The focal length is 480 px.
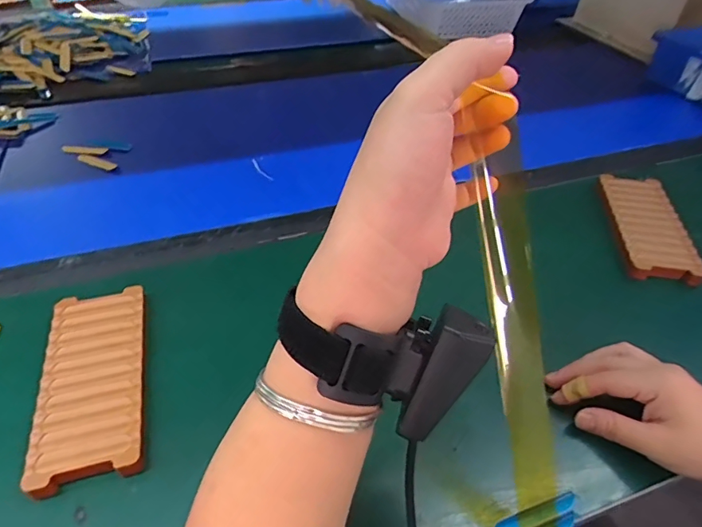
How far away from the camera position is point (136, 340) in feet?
1.33

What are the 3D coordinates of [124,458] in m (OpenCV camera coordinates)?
(-0.156, 0.134, 0.331)

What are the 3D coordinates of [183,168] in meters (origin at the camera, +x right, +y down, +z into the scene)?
(-0.212, -0.120, 0.609)

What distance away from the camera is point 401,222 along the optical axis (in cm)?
20.3

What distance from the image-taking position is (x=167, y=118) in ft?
2.20

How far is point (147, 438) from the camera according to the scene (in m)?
0.35

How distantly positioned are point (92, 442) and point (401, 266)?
0.889 ft

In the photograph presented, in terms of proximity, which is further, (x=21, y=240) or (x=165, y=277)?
(x=21, y=240)

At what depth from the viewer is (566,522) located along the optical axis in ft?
1.05

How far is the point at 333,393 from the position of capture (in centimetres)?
21.6

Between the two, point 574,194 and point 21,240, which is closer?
point 21,240

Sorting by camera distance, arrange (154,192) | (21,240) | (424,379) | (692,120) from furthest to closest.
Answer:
(692,120) > (154,192) > (21,240) > (424,379)

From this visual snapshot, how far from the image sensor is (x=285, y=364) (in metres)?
0.23

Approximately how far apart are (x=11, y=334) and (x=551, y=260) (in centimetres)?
60.5

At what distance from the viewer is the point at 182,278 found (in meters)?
0.46

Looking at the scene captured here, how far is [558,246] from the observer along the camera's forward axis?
2.025ft

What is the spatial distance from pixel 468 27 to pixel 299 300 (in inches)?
36.02

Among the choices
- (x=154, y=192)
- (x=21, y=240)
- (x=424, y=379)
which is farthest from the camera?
(x=154, y=192)

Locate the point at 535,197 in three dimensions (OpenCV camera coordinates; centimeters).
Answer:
(23.9, -8.5, 61.3)

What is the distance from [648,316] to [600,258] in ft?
0.35

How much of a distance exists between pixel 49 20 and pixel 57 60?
0.479 ft

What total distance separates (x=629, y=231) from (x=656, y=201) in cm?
8.8

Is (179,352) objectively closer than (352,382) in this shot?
No
